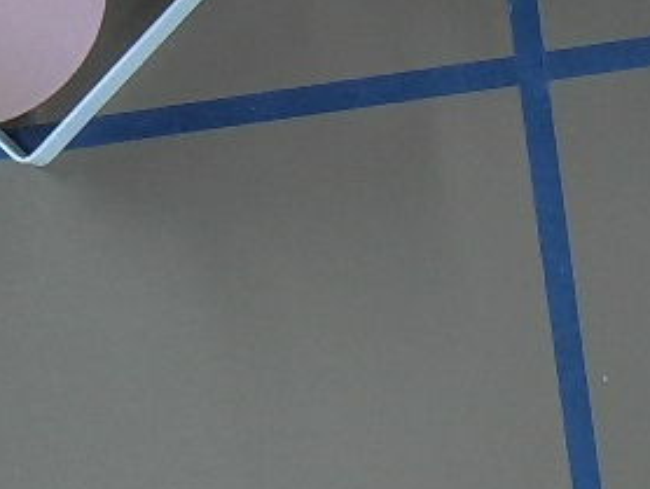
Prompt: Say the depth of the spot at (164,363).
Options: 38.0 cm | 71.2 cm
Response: 38.0 cm

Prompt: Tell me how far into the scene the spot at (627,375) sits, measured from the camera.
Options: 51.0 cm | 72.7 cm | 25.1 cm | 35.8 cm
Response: 35.8 cm

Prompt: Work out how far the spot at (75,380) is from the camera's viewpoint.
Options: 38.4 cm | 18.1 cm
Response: 38.4 cm

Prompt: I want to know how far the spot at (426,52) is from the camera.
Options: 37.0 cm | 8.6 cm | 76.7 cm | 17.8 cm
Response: 37.0 cm

